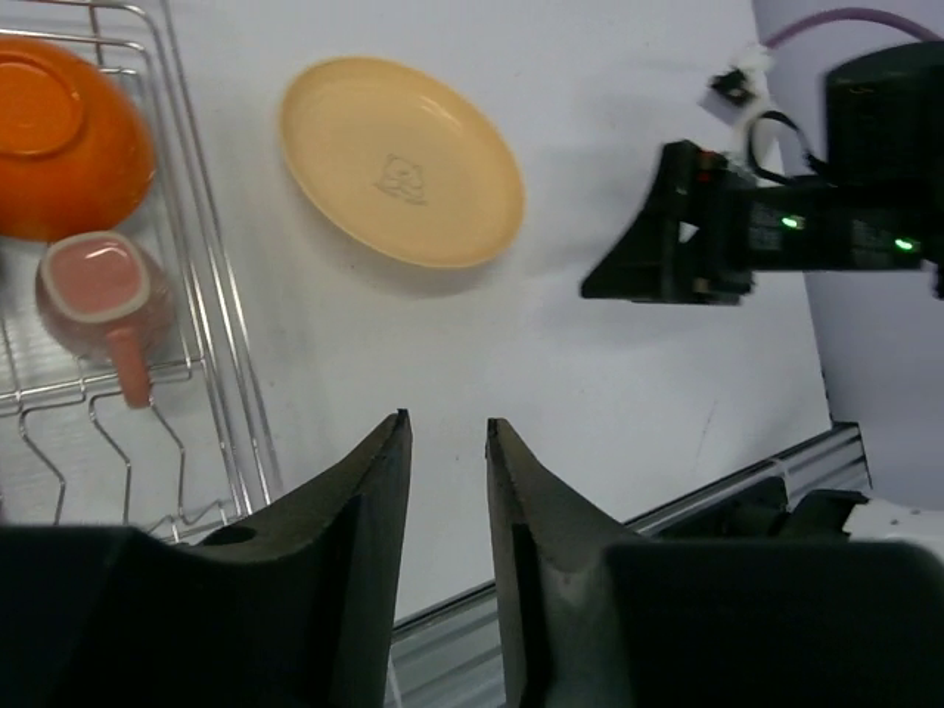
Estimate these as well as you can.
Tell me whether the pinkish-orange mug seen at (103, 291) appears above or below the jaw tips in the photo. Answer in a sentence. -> In the photo, the pinkish-orange mug seen at (103, 291) is above the jaw tips.
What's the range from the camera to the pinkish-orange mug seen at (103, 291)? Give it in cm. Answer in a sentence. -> Along the camera's viewing axis, the pinkish-orange mug seen at (103, 291) is 27.8 centimetres out.
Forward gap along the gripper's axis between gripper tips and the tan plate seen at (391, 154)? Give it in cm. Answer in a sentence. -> In the pointing direction, the distance still to close between the jaws and the tan plate seen at (391, 154) is 35.5 centimetres.
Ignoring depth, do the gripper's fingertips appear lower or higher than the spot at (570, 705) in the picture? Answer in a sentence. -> In the picture, the gripper's fingertips appear higher than the spot at (570, 705).
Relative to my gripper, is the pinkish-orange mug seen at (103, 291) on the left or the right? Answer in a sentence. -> With respect to the fingers, the pinkish-orange mug seen at (103, 291) is located on the left.
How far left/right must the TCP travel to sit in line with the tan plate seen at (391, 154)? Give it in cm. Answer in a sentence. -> Seen from the wrist camera, the tan plate seen at (391, 154) is offset from the fingertips by 6.4 centimetres left.
